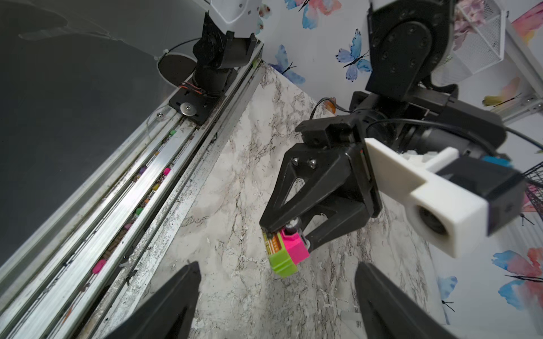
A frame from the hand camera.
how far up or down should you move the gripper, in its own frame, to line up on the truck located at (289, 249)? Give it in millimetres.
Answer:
21 mm down
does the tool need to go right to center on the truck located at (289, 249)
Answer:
yes
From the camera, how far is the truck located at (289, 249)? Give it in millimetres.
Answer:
135 mm
